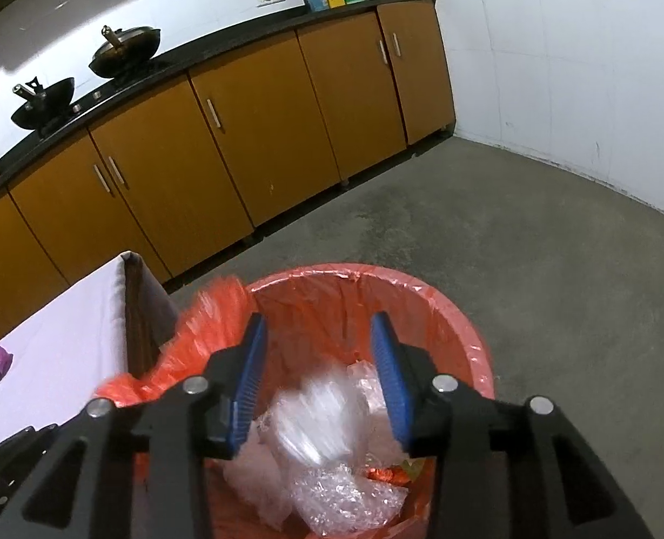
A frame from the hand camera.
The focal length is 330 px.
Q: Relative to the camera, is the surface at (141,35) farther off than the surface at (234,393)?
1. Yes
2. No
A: 1
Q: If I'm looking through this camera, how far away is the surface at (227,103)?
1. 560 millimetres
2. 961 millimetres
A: 2
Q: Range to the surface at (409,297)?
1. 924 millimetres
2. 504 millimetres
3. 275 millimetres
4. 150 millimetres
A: 3
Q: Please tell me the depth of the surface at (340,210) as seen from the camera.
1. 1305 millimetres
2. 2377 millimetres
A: 1
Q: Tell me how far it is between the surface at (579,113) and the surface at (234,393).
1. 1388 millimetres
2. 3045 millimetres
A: 1
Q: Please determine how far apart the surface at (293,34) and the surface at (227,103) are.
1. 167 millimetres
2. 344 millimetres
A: 2
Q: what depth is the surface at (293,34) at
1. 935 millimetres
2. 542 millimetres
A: 1
